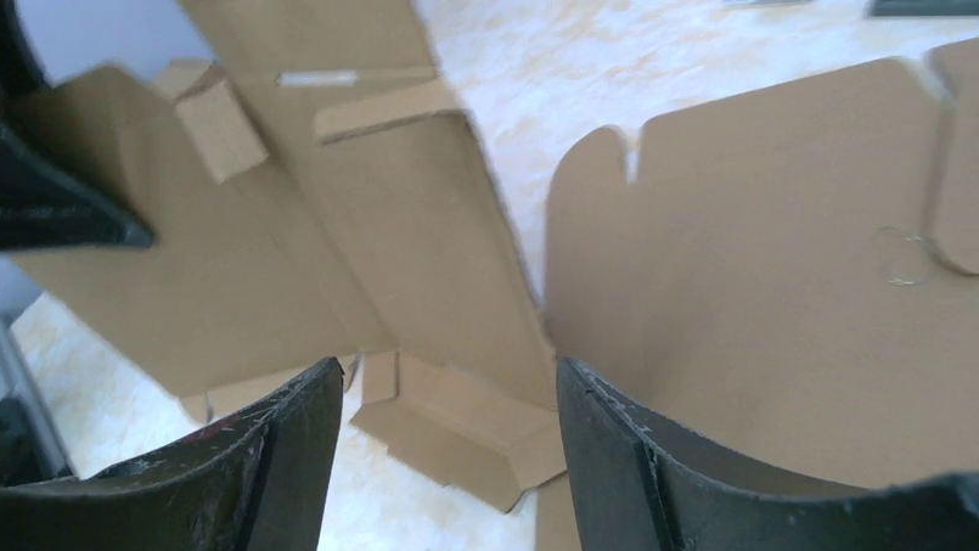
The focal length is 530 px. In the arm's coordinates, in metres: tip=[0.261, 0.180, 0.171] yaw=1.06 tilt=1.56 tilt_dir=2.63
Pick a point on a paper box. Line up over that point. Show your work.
Paper box: pixel (761, 286)
Where the gripper would land: (572, 521)
Offset right in the picture: about 0.123 m
Offset up in the picture: about 0.108 m
Picture right, in the arm's axes = (cos(yaw), sin(yaw)) = (cos(1.06), sin(1.06)) = (0.489, 0.872)
Picture up, in the arm's axes = (-sin(yaw), cos(yaw)) = (-0.872, 0.489)
Move = offset right * picture right + offset up * picture up = 0.123 * (0.489, 0.872) + 0.108 * (-0.872, 0.489) = (-0.034, 0.160) m
Goal = tip + move = (0.261, 0.180) + (-0.034, 0.160) = (0.227, 0.340) m
Length of the move = sqrt((-0.034)^2 + 0.160^2) = 0.164 m
Lined up to begin with (within 0.02 m)? 0.164 >= 0.02, so no
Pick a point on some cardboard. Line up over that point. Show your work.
Cardboard: pixel (307, 187)
Where the gripper would land: (572, 521)
Offset right in the picture: about -0.086 m
Offset up in the picture: about 0.135 m
Picture right, in the arm's axes = (cos(yaw), sin(yaw)) = (cos(1.06), sin(1.06)) = (0.489, 0.872)
Picture up, in the arm's axes = (-sin(yaw), cos(yaw)) = (-0.872, 0.489)
Move = offset right * picture right + offset up * picture up = -0.086 * (0.489, 0.872) + 0.135 * (-0.872, 0.489) = (-0.160, -0.009) m
Goal = tip + move = (0.261, 0.180) + (-0.160, -0.009) = (0.101, 0.171) m
Length of the move = sqrt((-0.160)^2 + (-0.009)^2) = 0.160 m
Lined up to begin with (within 0.02 m)? 0.160 >= 0.02, so no
